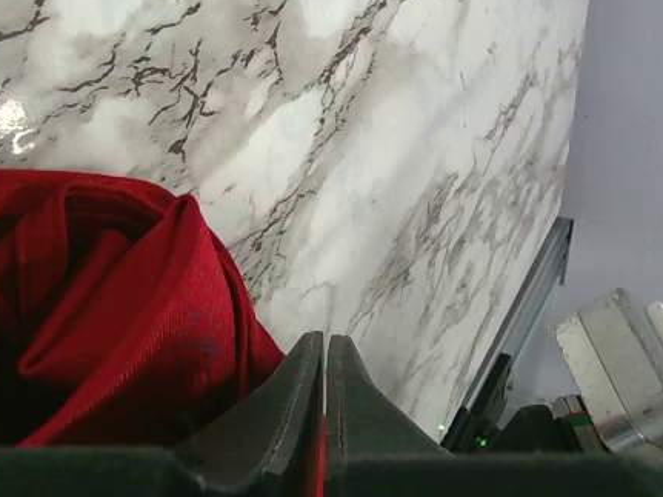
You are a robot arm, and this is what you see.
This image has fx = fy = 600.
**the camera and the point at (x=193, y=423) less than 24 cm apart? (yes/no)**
yes

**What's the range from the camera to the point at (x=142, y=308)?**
10.2 cm

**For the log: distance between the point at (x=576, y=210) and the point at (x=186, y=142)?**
58.9 cm

